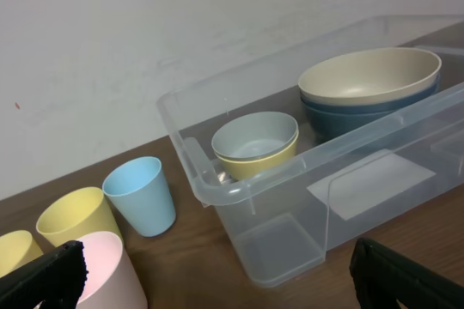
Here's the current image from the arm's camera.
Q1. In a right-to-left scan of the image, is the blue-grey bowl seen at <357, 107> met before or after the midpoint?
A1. before

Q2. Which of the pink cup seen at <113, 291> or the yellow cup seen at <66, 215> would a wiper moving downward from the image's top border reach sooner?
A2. the yellow cup

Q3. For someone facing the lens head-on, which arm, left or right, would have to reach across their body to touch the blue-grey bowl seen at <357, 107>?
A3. right

